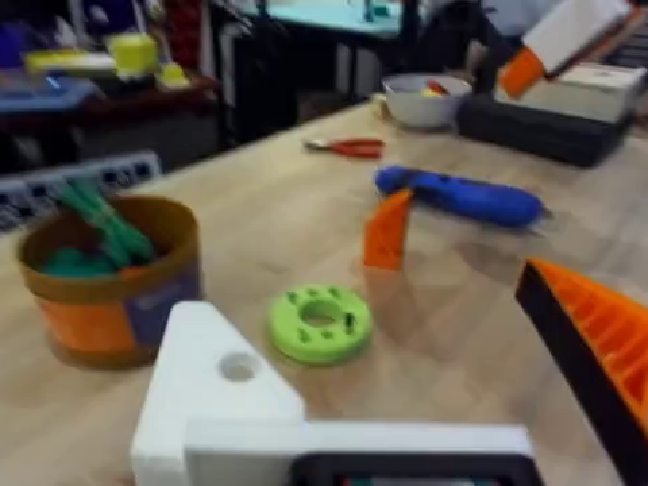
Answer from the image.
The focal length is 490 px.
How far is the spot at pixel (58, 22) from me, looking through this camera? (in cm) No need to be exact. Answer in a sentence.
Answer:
Relative to the camera, the spot at pixel (58, 22) sits at a depth of 238 cm.
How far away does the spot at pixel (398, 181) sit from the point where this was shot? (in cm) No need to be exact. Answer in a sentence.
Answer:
The camera is separated from the spot at pixel (398, 181) by 65 cm.
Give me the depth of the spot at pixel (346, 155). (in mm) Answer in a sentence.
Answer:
The camera sees the spot at pixel (346, 155) at a depth of 795 mm.
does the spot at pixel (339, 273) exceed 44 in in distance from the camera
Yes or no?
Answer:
no
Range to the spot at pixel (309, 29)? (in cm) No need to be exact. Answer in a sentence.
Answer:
The spot at pixel (309, 29) appears at a camera distance of 207 cm.
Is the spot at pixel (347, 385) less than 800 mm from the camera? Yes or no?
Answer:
yes
